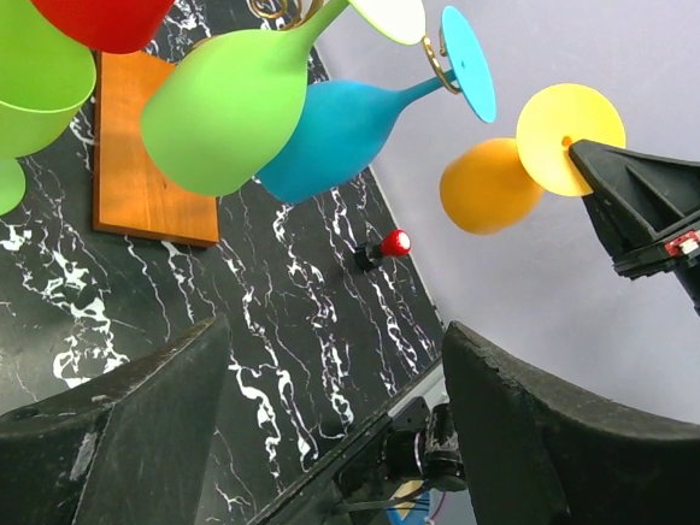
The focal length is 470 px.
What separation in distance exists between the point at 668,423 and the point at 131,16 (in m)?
0.323

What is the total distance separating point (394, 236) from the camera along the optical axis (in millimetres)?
640

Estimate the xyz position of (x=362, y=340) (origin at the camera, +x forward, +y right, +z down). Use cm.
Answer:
(63.1, 1.6, 10.4)

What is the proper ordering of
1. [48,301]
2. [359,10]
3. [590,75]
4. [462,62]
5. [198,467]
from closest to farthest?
[198,467] < [359,10] < [462,62] < [48,301] < [590,75]

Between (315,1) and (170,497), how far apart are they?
1.136 ft

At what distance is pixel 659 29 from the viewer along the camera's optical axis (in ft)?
1.789

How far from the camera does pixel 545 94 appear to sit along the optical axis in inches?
12.37

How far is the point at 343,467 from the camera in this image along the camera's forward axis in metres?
0.534

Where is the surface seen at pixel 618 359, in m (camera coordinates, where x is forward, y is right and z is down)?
(0.675, 0.384, 0.139)

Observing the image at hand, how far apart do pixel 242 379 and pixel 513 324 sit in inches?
18.18

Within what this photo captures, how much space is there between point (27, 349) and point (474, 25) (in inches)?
26.36

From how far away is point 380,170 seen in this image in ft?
2.641

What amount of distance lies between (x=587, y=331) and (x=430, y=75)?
44.9cm

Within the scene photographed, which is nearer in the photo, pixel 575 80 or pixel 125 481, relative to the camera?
pixel 125 481

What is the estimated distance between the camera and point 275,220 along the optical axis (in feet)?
1.946

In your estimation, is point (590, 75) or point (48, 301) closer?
point (48, 301)

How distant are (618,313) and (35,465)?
73.1 centimetres

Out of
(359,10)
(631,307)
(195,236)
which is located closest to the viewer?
(359,10)

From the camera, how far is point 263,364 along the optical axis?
0.509 meters

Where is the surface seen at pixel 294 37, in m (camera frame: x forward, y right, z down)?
(0.247, -0.029, -0.117)

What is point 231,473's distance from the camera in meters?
0.443

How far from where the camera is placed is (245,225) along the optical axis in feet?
1.826

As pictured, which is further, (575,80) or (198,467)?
(575,80)
